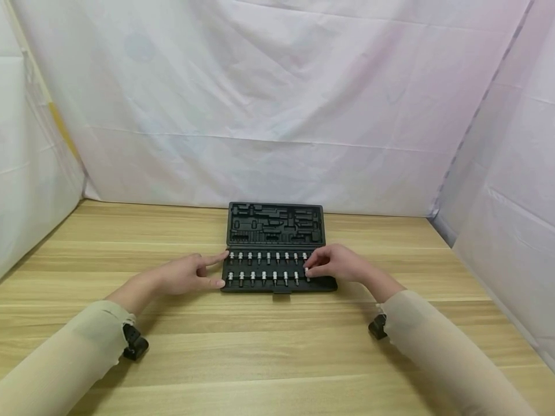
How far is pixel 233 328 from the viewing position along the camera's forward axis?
0.48 meters

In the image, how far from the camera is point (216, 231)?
0.67m

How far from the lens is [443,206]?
0.81 meters

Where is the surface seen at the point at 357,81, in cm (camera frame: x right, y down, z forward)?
(18.5, -32.6, 61.5)

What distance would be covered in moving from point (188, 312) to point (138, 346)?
0.10 meters

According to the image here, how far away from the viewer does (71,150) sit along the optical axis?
645 mm

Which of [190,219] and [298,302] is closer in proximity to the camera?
[298,302]

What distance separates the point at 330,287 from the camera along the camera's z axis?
1.836 feet

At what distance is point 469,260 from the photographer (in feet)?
2.10

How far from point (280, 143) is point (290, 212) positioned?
0.20 m

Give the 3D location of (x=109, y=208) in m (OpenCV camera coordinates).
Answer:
(-0.427, 0.002, 0.705)

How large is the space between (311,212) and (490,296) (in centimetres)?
45.2

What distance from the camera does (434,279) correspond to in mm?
616

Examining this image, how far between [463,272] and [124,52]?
919mm

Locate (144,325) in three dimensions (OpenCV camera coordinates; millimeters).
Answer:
(-226, 223, 470)

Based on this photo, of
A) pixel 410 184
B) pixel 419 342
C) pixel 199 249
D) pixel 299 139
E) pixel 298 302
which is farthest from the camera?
pixel 410 184

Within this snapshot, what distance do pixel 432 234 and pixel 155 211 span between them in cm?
77.6

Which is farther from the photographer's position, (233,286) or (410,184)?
(410,184)

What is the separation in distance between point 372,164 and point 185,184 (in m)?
0.50

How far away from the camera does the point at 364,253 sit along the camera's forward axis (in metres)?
0.68

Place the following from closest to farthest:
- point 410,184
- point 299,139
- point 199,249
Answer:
point 199,249, point 299,139, point 410,184

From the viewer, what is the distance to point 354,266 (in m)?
0.48

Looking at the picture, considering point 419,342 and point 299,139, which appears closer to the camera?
point 419,342
